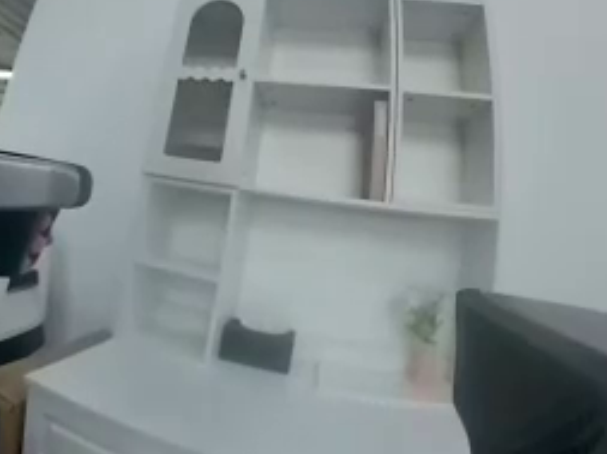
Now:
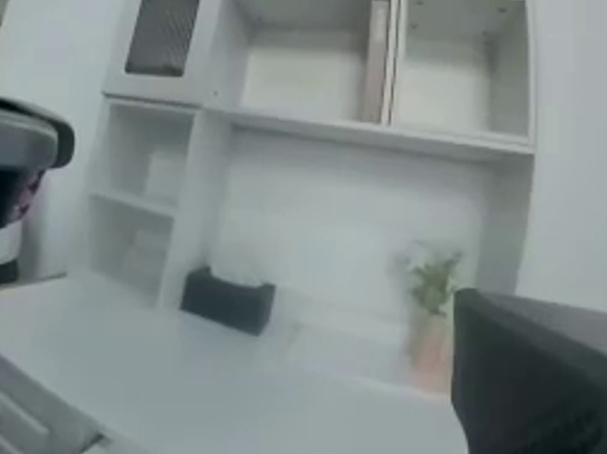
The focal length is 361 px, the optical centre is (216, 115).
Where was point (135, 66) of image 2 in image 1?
[173, 149]
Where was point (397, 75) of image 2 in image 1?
[395, 163]
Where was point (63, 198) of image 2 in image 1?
[95, 263]
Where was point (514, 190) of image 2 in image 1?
[482, 247]
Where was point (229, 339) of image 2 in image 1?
[261, 379]
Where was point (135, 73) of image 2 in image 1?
[173, 155]
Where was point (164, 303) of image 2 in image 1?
[209, 355]
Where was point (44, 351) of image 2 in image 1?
[137, 408]
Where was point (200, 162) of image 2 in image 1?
[235, 235]
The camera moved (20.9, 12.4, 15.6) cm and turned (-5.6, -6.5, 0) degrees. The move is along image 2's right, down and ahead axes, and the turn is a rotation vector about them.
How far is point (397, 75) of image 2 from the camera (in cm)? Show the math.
In image 1: (395, 163)
Lens distortion: too large to triangulate
Depth ≈ 68.8 cm
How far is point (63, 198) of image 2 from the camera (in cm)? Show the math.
In image 1: (95, 263)
Lens distortion: too large to triangulate
Depth ≈ 123.9 cm
